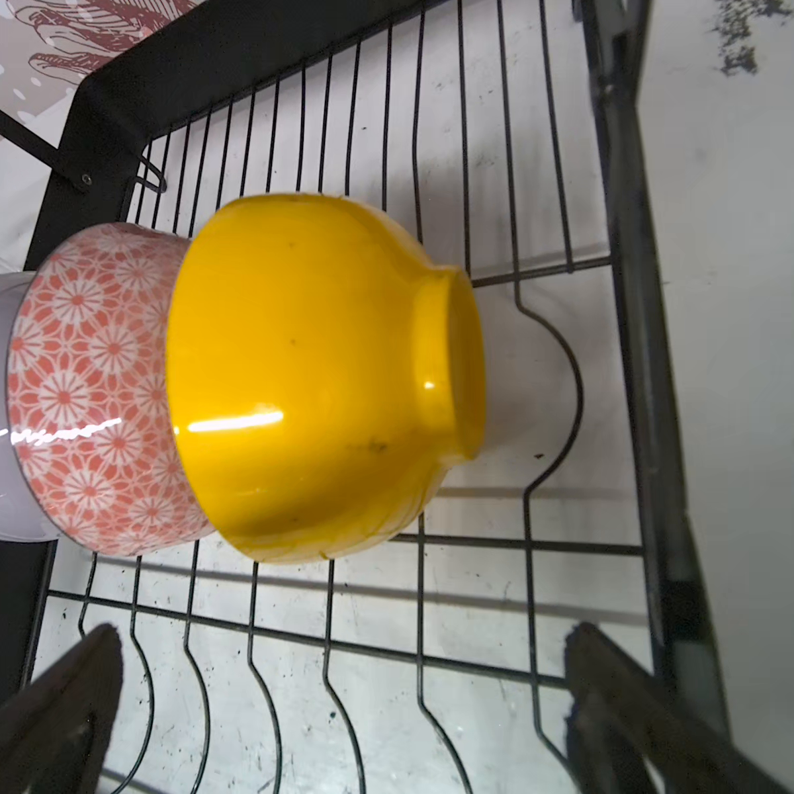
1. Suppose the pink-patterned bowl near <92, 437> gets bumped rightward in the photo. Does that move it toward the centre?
Yes
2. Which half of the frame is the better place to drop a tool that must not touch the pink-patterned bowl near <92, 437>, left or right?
Right
